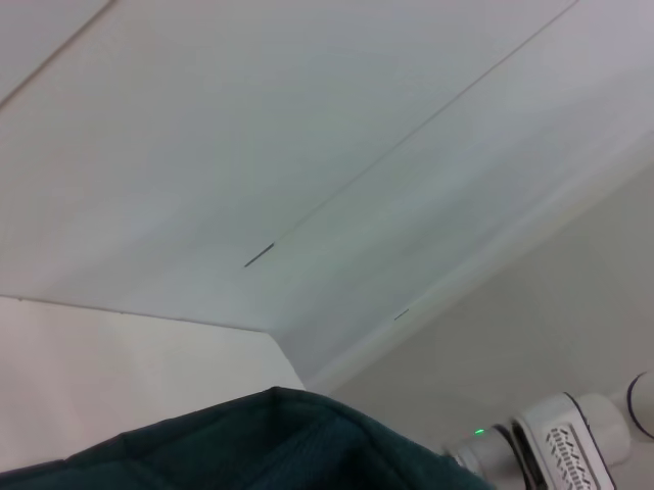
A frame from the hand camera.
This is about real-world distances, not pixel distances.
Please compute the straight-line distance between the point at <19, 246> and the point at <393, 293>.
2.6 ft
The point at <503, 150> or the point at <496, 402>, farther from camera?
The point at <496, 402>
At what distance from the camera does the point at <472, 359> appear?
5.0 ft
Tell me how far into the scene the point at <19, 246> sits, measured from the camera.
1.5 ft
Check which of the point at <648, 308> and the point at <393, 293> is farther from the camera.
The point at <648, 308>
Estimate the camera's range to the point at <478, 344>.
5.1 ft
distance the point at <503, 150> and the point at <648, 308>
2.7 ft
